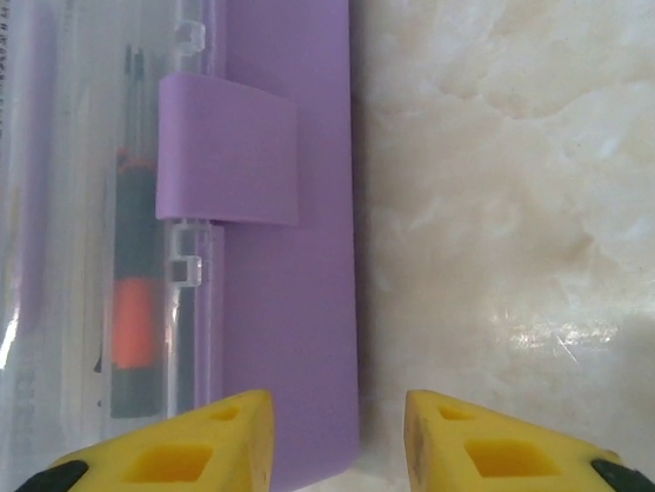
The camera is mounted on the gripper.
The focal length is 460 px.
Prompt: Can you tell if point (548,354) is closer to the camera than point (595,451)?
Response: No

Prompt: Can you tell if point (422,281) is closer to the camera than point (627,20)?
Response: No

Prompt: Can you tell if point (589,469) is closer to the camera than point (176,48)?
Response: Yes

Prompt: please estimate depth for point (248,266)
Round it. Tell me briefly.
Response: 16 cm, roughly.

